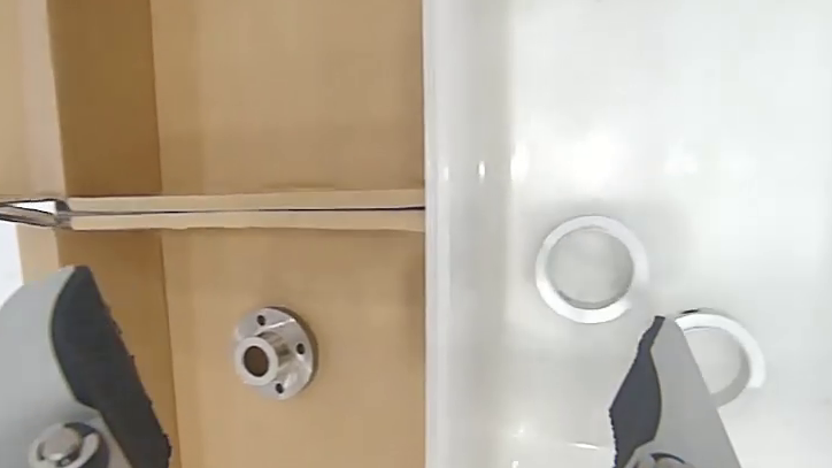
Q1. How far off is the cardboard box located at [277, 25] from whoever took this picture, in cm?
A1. The camera is 30.0 centimeters from the cardboard box located at [277, 25].

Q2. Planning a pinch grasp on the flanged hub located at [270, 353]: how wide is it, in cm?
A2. Something like 4.7 centimeters.

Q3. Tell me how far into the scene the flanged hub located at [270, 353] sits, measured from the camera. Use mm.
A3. I'd estimate 308 millimeters.

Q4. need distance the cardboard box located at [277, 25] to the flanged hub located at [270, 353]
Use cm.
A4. Straight line: 18.1 centimeters.

